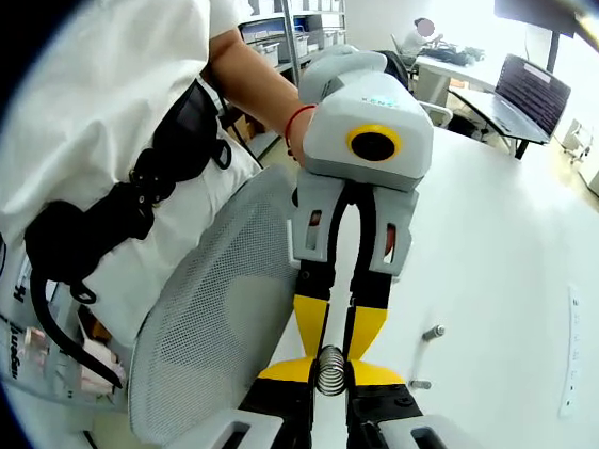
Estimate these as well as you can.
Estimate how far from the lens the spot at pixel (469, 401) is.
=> 0.180 m
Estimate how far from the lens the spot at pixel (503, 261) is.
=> 0.296 m
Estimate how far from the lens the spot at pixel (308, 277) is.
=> 0.137 m
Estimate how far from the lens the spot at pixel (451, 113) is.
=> 1.008 m
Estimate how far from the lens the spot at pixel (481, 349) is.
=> 0.223 m
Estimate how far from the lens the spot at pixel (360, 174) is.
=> 0.139 m
